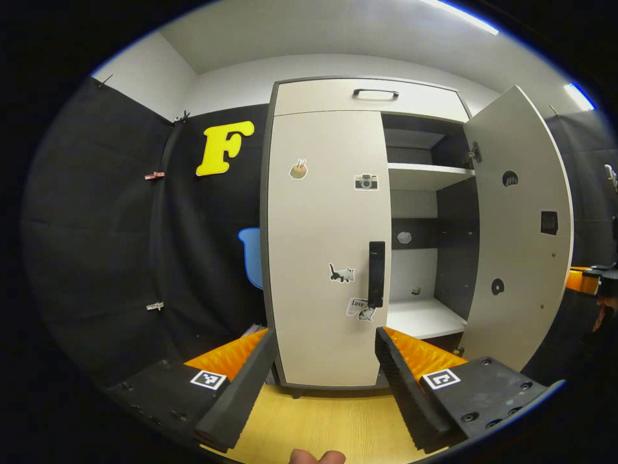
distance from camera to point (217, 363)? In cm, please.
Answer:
8.5 centimetres.
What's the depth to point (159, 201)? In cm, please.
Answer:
77.1 centimetres.
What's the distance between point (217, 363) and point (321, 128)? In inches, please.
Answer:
18.8 inches.
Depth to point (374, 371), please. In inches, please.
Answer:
16.2 inches.
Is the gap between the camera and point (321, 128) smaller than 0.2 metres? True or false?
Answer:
False.
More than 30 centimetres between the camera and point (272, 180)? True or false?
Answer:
True.
